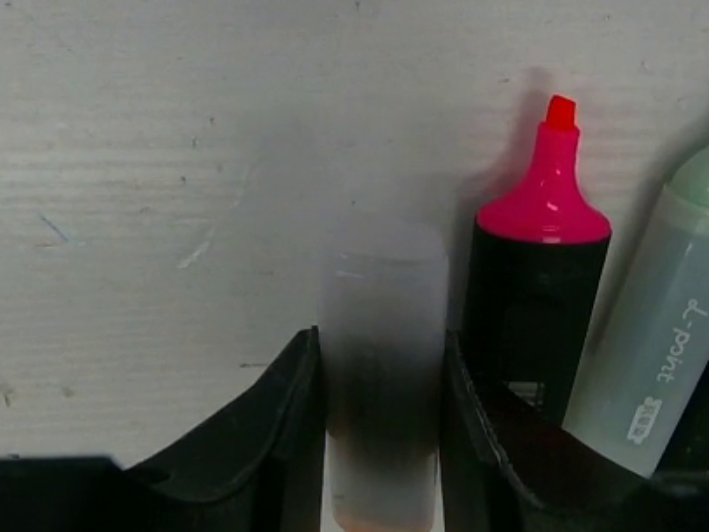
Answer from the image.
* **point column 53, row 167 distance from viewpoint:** 15 cm
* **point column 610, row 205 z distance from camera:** 15 cm
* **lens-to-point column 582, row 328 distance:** 14 cm
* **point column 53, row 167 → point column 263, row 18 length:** 5 cm
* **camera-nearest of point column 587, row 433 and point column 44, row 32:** point column 44, row 32
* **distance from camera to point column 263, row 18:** 13 cm
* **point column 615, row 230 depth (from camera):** 15 cm
